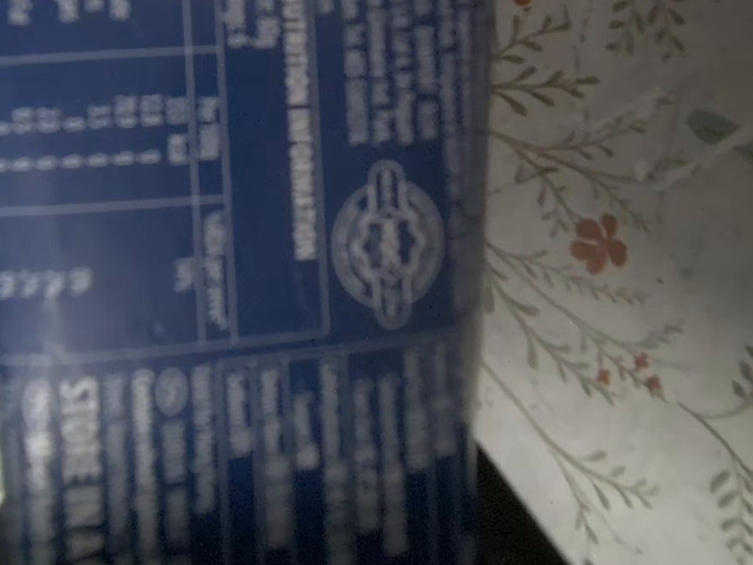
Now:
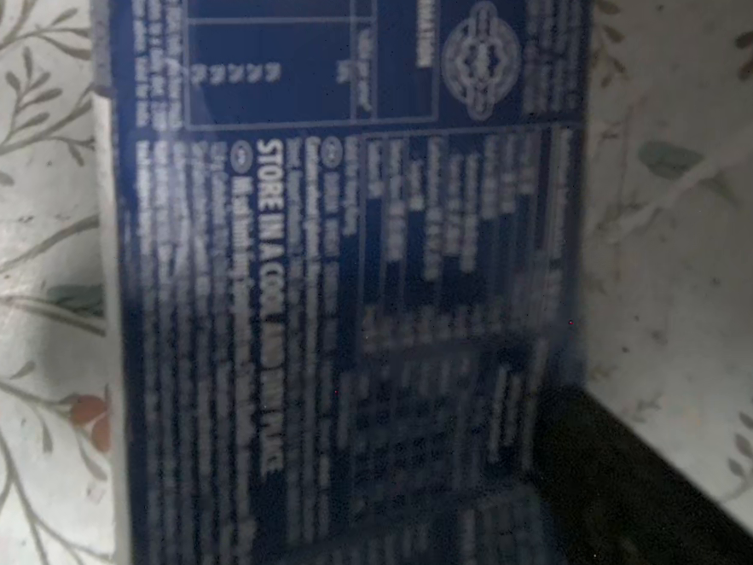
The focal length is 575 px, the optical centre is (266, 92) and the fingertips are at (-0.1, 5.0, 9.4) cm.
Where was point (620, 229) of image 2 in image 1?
[666, 179]
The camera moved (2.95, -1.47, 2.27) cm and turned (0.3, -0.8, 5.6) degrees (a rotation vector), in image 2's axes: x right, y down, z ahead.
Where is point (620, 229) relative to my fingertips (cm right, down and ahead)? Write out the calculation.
Same point in image 1: (666, 179)
Lens distortion: small
Without the rotation = (666, 179) rotated by (-0.3, 0.8, -5.6) degrees = (685, 143)
Shift in y = 143 - 229 = -86 px
Pixels from centre = 143 - 92 = 51 px
Depth = (focal length * move down - pixels from centre * move ahead) / shift = (575 * (-1.47) - 51 * 2.27) / (-86) = (-845.25 - 115.77) / (-86) = -961.02 / (-86) = 11.2 cm
Right of the camera ≈ 6.9 cm
Down from the camera ≈ 2.5 cm
Offset = (right, down, depth) - fingertips = (6.9, 2.5, 11.2) - (-0.1, 5.0, 9.4) = (7.0, -2.5, 1.8) cm
Between the fingers? no
